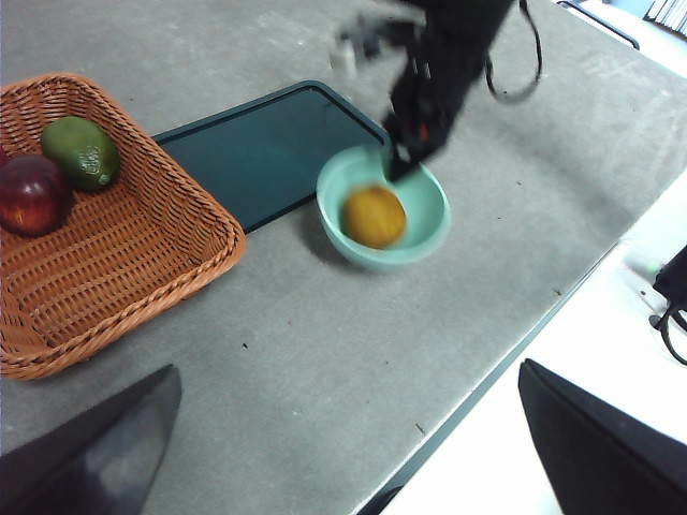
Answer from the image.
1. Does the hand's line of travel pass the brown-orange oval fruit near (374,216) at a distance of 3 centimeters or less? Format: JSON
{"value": false}
